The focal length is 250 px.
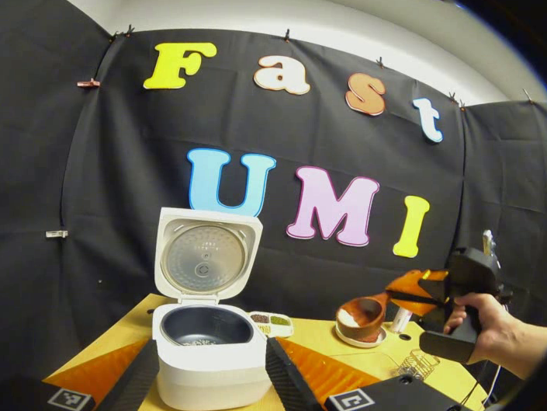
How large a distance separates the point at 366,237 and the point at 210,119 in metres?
0.800

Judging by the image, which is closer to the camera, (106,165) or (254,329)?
(254,329)

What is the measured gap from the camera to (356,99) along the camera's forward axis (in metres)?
0.950

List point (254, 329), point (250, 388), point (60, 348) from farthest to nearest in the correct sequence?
point (60, 348) > point (254, 329) > point (250, 388)

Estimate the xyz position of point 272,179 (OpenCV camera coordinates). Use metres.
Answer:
(-0.001, -0.108, 0.921)

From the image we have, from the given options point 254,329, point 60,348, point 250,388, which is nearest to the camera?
point 250,388

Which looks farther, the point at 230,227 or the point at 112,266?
the point at 112,266

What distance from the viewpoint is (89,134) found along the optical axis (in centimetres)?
75.8

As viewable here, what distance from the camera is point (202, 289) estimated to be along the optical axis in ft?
1.869

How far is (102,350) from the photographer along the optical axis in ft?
1.344

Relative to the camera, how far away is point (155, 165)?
845mm

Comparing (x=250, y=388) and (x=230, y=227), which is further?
(x=230, y=227)

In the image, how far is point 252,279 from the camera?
910 millimetres

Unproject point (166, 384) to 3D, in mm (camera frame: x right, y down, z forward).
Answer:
(-152, 330, 276)

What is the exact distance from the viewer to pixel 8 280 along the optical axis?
407mm

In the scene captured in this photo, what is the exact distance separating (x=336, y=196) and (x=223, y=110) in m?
0.562

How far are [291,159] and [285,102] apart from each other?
26.6 cm

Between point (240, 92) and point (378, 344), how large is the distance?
1.155m

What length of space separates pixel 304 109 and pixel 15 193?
3.620 ft

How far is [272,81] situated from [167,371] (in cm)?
108.7

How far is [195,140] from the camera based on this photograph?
0.864m

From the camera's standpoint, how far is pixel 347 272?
95.5 cm

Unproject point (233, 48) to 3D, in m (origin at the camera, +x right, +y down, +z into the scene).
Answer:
(-0.110, -0.777, 0.870)
